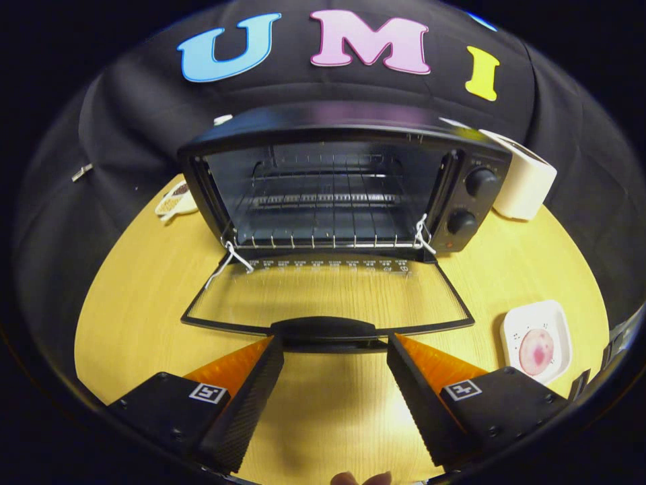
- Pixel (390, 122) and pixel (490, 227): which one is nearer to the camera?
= pixel (390, 122)
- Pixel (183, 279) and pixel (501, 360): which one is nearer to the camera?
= pixel (501, 360)
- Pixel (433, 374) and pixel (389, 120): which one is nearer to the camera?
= pixel (433, 374)
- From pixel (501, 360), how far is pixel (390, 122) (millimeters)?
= 341
